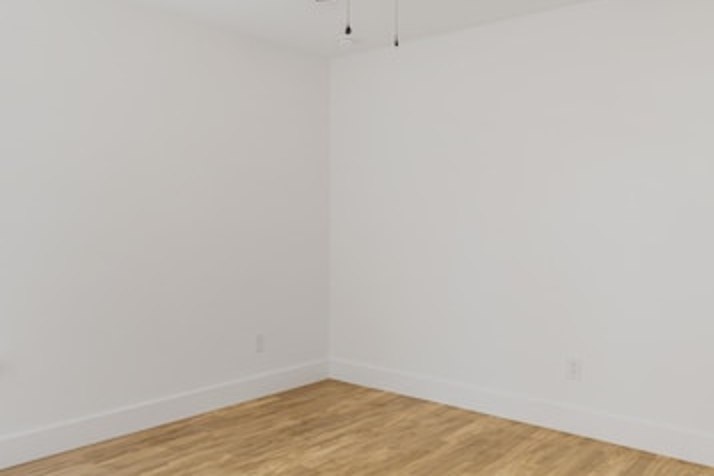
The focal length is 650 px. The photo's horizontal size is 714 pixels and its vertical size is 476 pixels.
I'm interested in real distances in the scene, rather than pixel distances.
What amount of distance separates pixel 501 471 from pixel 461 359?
3.76 ft

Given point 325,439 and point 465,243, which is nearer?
point 325,439

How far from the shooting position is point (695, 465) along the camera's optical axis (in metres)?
3.57

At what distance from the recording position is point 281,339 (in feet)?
15.7

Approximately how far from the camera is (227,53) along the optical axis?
169 inches

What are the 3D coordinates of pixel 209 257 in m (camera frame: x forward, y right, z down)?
(4.26, -0.98, 0.12)

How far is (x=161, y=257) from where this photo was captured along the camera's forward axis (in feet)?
13.0

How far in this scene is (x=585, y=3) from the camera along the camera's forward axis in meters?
3.86

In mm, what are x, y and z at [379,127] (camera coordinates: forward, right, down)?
(4875, 160, -839)

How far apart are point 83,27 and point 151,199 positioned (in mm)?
1057

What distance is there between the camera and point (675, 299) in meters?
3.66

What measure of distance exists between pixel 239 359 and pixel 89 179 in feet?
5.31

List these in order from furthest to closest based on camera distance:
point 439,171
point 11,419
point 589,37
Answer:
point 439,171
point 589,37
point 11,419

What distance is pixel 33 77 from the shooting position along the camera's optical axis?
331 cm

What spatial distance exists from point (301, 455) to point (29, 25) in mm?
2690

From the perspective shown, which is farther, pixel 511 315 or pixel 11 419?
pixel 511 315

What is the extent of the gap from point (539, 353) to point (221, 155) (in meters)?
2.40

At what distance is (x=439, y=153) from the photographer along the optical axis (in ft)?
15.0

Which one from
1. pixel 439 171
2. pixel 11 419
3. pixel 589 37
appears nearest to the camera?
pixel 11 419

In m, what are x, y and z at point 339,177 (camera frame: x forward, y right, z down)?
(5.13, -0.15, -0.49)

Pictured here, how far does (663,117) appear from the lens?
12.0 ft

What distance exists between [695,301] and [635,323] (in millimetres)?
338

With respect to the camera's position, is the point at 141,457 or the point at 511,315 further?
the point at 511,315
